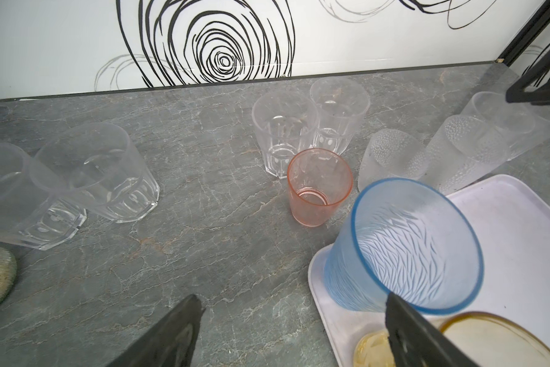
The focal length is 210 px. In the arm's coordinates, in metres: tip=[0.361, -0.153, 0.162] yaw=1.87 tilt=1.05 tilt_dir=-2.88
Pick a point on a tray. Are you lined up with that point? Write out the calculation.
Tray: at (536, 285)
Where the gripper would land if it went straight down: (282, 320)
Error right in the picture ≈ 0.322 m
Error up in the picture ≈ 0.034 m
Picture right, in the arm's axes = (cos(yaw), sin(yaw)) = (cos(1.87), sin(1.87)) = (-0.295, 0.956)
Picture up, in the arm's axes = (-sin(yaw), cos(yaw)) = (-0.956, -0.295)
Move = error right × picture right + error up × picture up = 0.322 × (-0.295, 0.956) + 0.034 × (-0.956, -0.295) = (-0.127, 0.298) m
Target = tip + move = (0.361, -0.153) + (-0.127, 0.298) = (0.234, 0.145) m
Distance to move = √((-0.127)² + 0.298²) = 0.324 m
Lined up (within 0.02 m)? 0.324 ≥ 0.02, so no
